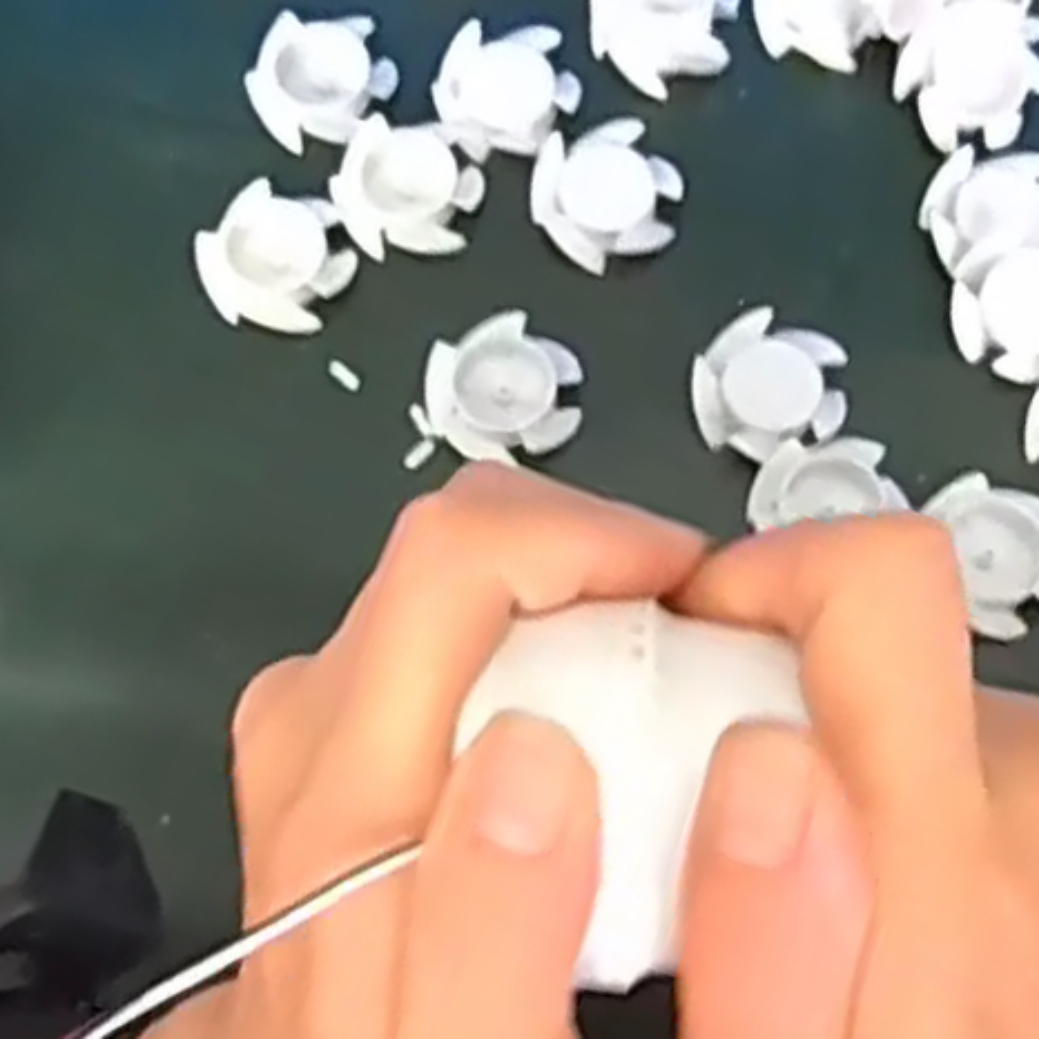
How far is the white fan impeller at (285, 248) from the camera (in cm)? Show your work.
Edges: (192, 256), (359, 256)
Actual span ~ 4.6 cm
Span in pixels = 359 - 192 = 167 px
Focal length ~ 1500 px
Distance from the camera = focal length * actual span / span in pixels = 1500 * 4.6 / 167 = 41.3 cm
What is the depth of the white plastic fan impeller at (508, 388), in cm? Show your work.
Edges: (415, 412), (581, 412)
Actual span ~ 4.5 cm
Span in pixels = 581 - 415 = 166 px
Distance from the camera = focal length * actual span / span in pixels = 1500 * 4.5 / 166 = 40.7 cm
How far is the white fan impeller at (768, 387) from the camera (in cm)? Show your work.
Edges: (690, 399), (845, 399)
Actual span ~ 4.2 cm
Span in pixels = 845 - 690 = 155 px
Distance from the camera = focal length * actual span / span in pixels = 1500 * 4.2 / 155 = 40.6 cm
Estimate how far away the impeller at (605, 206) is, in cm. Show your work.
Edges: (599, 125), (599, 274)
Actual span ~ 4.3 cm
Span in pixels = 274 - 125 = 149 px
Distance from the camera = focal length * actual span / span in pixels = 1500 * 4.3 / 149 = 43.3 cm
